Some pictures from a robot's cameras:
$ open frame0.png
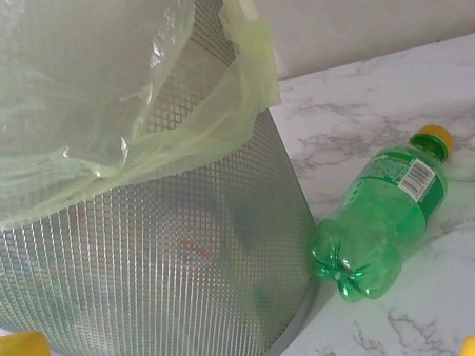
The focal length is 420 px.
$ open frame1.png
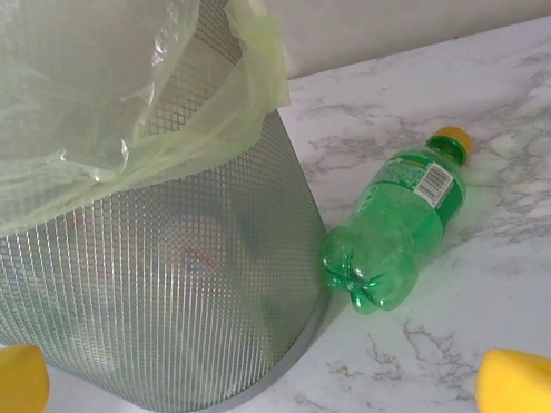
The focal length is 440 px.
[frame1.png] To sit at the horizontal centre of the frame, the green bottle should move left.
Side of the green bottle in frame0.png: right.
